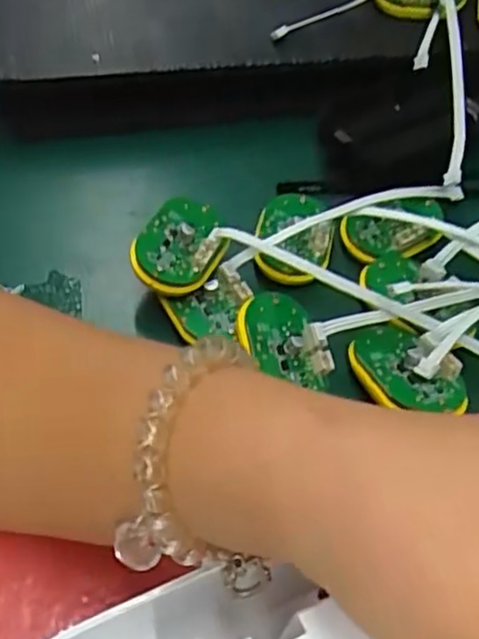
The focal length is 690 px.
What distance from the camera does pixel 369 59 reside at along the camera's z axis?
38.9 centimetres

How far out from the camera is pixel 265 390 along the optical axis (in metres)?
0.170

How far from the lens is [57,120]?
37.9 centimetres

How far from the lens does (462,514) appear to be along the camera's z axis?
0.135m

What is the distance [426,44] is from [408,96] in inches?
1.23

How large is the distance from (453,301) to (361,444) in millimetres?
170

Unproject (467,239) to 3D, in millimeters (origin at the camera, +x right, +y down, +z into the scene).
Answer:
(100, -35, 316)

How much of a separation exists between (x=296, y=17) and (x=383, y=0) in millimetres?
55

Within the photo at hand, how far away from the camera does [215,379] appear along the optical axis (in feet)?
0.567

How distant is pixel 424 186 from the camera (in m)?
0.345

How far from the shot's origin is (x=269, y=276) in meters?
0.319

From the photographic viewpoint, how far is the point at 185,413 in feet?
0.543

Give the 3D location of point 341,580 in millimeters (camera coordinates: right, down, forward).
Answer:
(21, 55, 147)

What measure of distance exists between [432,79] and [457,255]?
0.431 ft

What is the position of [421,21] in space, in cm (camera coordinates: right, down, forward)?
(10.1, -16.7, 40.2)

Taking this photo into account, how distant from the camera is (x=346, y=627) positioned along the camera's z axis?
0.164m
